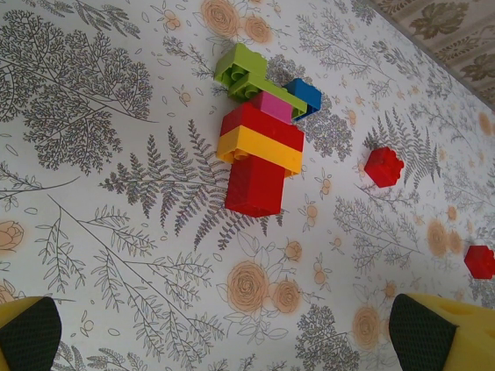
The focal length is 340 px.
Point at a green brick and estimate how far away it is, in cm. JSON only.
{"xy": [240, 62], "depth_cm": 27.2}
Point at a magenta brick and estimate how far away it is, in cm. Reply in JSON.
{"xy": [268, 103], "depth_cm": 27.6}
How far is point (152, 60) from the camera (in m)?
0.27
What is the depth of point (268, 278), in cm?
28.4
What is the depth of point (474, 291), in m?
0.45
